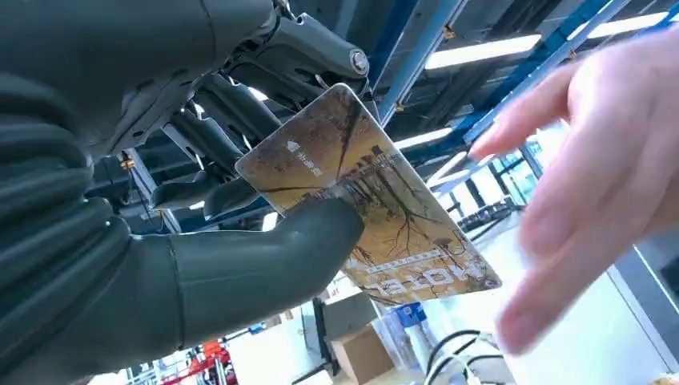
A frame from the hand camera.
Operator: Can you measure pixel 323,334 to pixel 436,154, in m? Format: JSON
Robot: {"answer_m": 3.610}
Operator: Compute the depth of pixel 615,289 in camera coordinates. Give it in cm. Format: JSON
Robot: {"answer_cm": 41.8}
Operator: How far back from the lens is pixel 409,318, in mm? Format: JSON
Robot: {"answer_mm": 783}
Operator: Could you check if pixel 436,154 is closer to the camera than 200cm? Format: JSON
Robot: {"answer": false}
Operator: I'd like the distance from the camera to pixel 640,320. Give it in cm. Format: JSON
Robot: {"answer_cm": 41.0}
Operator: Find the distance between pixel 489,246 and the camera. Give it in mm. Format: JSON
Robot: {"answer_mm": 415}
